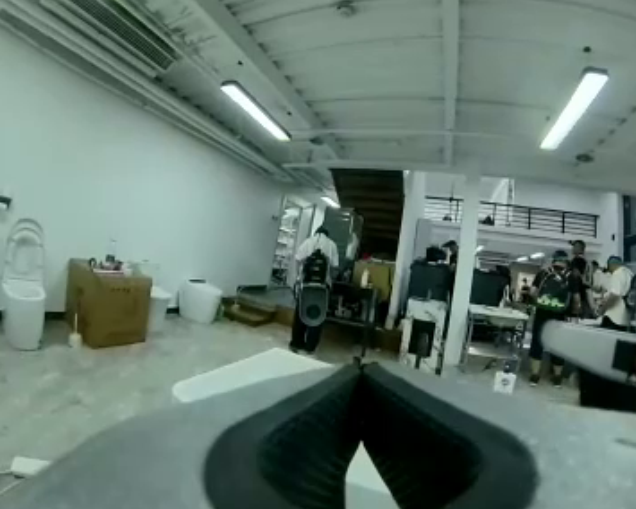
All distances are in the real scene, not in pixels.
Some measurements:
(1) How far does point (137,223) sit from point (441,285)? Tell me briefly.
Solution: Roughly 12.9 feet in a straight line.
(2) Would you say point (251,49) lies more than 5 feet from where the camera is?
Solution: Yes
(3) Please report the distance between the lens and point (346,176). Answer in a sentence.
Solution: I'd say 15.0 feet.
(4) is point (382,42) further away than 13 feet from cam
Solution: No
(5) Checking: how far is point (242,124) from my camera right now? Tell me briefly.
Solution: Around 12.1 feet.
